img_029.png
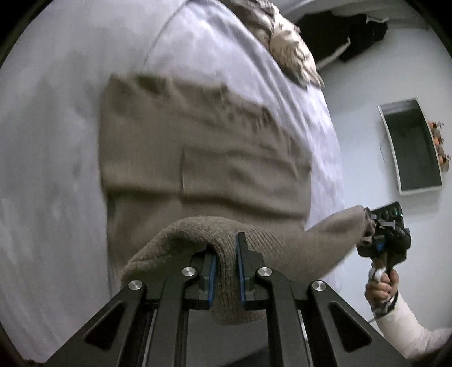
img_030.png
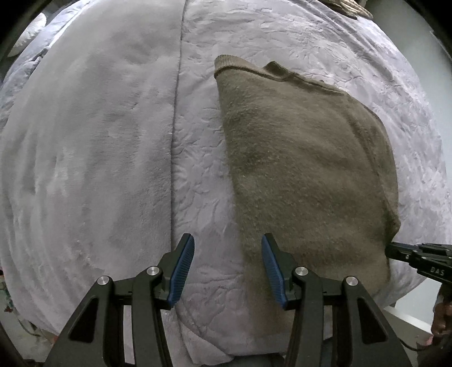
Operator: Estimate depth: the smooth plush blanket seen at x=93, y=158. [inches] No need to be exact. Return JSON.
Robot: {"answer_in": 7}
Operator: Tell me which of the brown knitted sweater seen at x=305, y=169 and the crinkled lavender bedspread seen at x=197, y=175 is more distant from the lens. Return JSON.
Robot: {"answer": "crinkled lavender bedspread"}
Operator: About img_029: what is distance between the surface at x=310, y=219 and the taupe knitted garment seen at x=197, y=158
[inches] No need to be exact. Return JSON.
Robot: {"answer_in": 16}
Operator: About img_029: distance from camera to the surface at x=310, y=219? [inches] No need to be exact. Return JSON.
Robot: {"answer_in": 19}
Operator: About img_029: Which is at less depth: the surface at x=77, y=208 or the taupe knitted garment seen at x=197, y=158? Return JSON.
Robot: {"answer": "surface at x=77, y=208"}
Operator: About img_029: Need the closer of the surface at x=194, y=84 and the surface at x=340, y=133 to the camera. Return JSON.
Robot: {"answer": "surface at x=194, y=84"}
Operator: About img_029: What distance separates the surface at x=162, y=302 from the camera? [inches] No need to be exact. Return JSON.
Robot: {"answer_in": 2}
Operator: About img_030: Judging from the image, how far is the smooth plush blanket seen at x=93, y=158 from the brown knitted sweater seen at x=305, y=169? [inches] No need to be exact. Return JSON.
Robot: {"answer_in": 10}
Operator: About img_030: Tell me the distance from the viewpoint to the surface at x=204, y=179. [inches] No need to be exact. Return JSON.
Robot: {"answer_in": 7}
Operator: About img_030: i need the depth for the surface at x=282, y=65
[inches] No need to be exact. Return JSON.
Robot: {"answer_in": 8}
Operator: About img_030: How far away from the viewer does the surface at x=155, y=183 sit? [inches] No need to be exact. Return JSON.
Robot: {"answer_in": 7}
